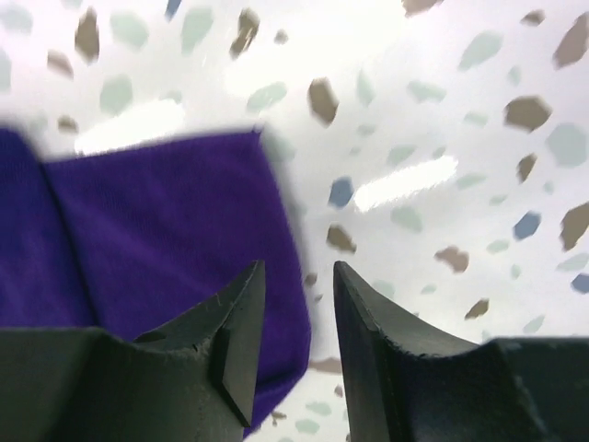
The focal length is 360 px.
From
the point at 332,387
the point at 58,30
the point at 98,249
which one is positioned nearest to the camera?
the point at 58,30

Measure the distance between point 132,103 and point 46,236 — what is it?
8.7cm

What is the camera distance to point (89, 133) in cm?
18.2

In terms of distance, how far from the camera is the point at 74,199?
0.19 metres

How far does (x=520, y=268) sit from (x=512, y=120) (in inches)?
3.17

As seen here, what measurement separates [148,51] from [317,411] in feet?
0.75

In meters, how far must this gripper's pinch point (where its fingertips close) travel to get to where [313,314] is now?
0.07

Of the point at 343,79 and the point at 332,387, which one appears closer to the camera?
the point at 343,79

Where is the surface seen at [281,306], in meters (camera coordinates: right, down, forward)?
(-0.012, 0.045, 0.203)

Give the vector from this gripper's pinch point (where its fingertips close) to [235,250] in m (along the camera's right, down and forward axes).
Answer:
(-0.035, -0.005, 0.047)

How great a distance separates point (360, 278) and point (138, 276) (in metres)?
0.14

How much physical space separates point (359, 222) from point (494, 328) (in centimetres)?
10.4

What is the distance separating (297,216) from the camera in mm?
192

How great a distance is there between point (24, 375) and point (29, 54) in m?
0.20

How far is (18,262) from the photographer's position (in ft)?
0.66

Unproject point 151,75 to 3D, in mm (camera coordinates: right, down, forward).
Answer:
(-72, -73, 172)

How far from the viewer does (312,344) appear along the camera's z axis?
0.713 ft

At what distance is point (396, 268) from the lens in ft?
0.66

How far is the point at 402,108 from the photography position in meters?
0.17

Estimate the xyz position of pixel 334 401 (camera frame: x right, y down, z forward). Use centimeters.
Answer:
(2.1, 11.1, 23.0)

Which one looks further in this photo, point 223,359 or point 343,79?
point 343,79

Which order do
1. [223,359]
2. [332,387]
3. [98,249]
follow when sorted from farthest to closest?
[332,387] → [98,249] → [223,359]

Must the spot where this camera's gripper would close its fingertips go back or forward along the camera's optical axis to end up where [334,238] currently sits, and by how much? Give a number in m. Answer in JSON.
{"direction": "forward", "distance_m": 0.046}

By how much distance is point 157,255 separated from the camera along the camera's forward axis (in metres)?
0.20

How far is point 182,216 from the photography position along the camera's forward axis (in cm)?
19.2

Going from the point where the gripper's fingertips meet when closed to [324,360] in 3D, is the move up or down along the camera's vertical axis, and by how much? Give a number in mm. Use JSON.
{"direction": "down", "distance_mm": 64}
